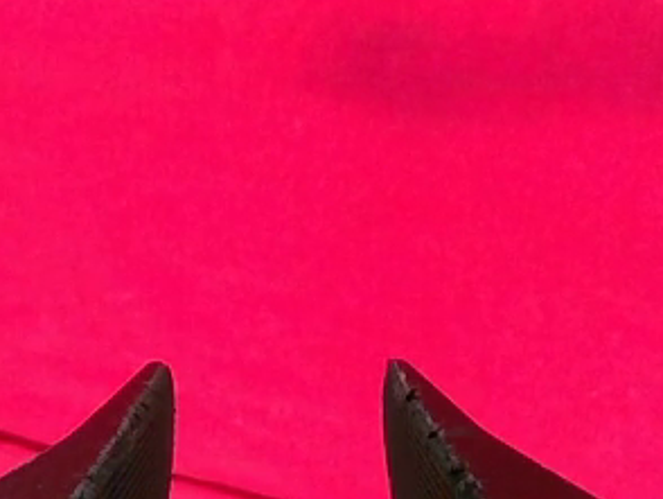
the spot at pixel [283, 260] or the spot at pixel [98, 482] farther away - the spot at pixel [283, 260]
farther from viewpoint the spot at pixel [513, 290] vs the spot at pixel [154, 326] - the spot at pixel [154, 326]
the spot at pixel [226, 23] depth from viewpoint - 22.4 cm
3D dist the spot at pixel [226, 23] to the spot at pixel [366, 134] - 4.5 cm
